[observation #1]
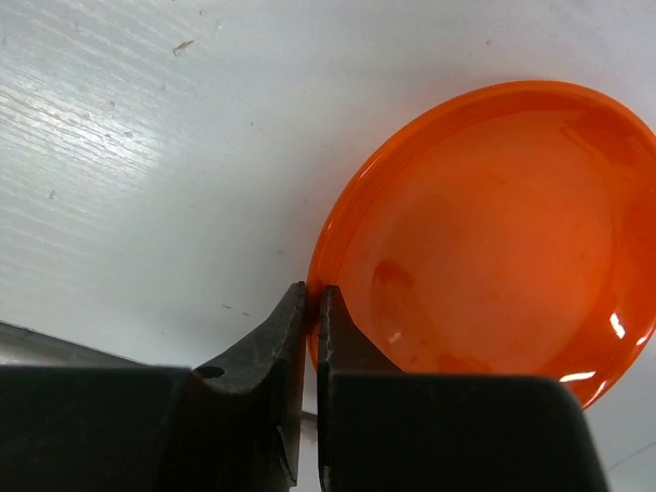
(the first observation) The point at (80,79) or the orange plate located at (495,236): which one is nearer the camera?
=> The point at (80,79).
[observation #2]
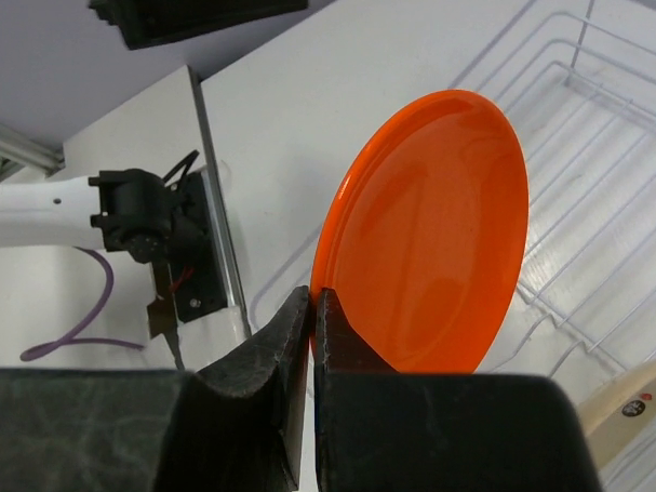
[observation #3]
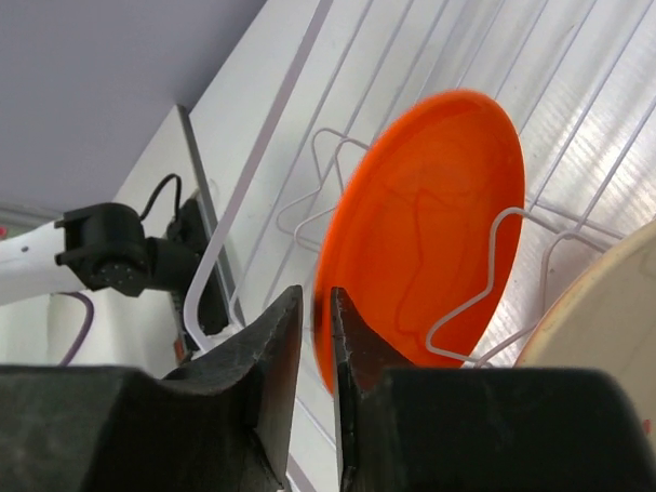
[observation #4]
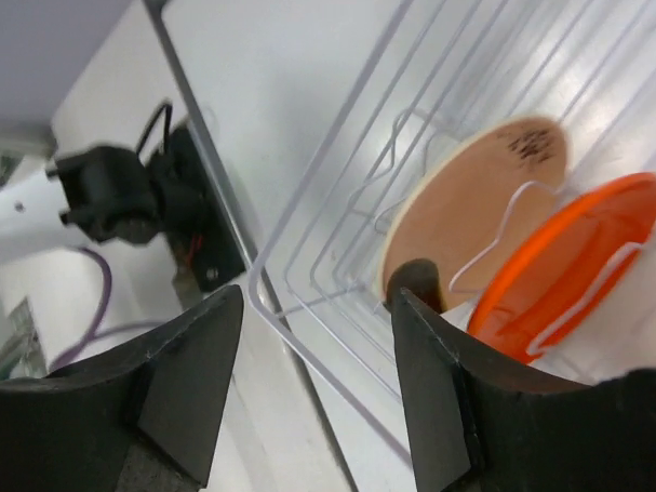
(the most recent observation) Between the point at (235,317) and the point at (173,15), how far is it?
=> 51.3 cm.
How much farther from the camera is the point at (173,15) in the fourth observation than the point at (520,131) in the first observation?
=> 36.9 cm.
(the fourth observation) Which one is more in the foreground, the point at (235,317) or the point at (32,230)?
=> The point at (235,317).
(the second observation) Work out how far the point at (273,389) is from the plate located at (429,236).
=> 13.7 cm.
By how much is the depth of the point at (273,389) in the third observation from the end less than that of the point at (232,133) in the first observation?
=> 7.1 cm.
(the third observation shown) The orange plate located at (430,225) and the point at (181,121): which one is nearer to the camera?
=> The orange plate located at (430,225).
